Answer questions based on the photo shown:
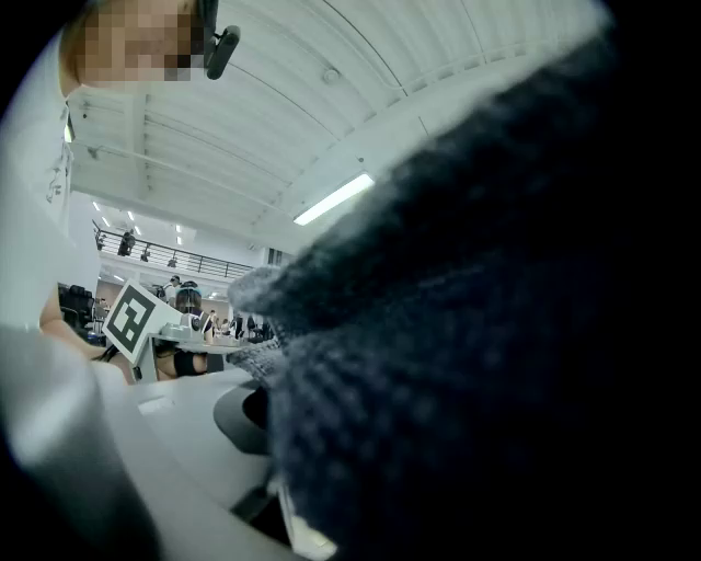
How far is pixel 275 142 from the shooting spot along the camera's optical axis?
4.263ft

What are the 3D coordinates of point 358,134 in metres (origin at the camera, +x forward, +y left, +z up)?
(1.293, -0.072, 1.378)

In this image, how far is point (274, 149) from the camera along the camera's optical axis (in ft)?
4.496

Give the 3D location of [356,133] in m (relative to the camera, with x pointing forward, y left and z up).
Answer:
(1.280, -0.050, 1.379)

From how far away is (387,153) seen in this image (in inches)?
59.89

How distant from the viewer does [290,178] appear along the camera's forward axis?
1787mm

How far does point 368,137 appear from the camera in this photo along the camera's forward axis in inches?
52.37

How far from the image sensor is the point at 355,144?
140.0cm

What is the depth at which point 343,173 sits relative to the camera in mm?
1794

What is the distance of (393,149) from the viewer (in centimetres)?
146.3

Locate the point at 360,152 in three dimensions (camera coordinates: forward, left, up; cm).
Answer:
(150.8, -10.2, 132.5)

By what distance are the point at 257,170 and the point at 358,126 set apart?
4.028ft

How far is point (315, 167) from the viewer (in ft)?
5.480
